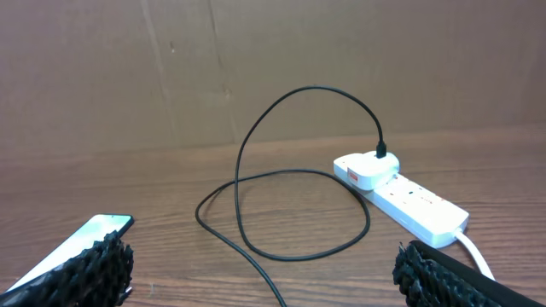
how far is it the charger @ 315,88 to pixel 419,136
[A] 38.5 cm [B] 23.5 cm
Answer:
[B]
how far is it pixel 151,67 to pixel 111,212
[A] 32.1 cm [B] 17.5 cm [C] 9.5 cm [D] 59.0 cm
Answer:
[A]
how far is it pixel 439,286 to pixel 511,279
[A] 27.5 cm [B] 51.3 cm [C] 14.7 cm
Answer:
[A]
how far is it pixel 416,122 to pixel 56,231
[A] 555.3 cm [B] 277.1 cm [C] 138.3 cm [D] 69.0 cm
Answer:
[D]
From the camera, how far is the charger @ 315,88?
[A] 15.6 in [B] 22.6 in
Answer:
[B]
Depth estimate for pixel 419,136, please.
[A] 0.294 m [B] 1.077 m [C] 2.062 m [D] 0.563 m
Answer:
[D]
